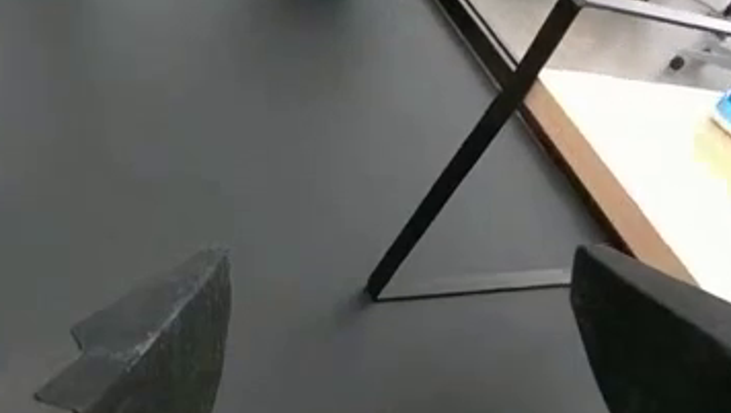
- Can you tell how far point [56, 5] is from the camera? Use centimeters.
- about 40.0 cm
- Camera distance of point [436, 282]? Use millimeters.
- about 371 mm
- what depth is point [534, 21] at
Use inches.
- about 117.0 in
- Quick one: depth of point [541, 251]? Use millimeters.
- about 429 mm
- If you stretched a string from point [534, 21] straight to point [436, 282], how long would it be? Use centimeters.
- about 283.7 cm
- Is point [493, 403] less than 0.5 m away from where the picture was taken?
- yes
